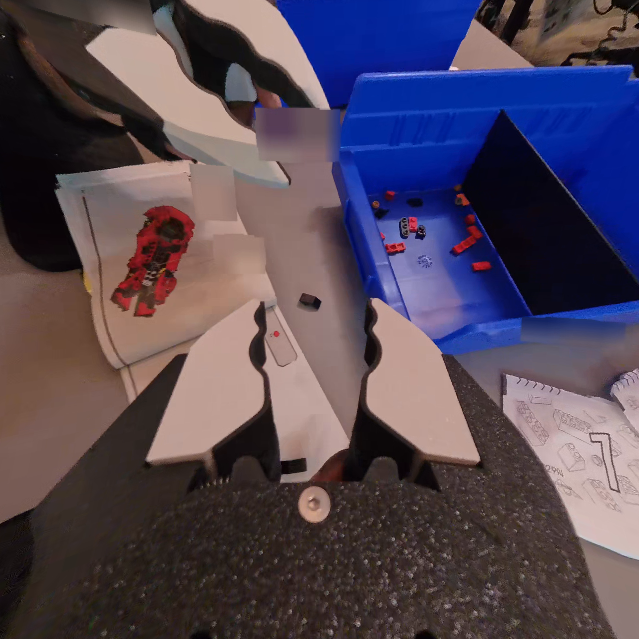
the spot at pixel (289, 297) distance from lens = 9.3 inches
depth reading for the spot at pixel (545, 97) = 9.3 inches
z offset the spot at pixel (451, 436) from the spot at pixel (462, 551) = 0.8 inches
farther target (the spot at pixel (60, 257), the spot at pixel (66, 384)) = the spot at pixel (60, 257)
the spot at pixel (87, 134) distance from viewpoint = 9.3 inches
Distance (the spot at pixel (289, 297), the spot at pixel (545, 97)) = 11.3 inches
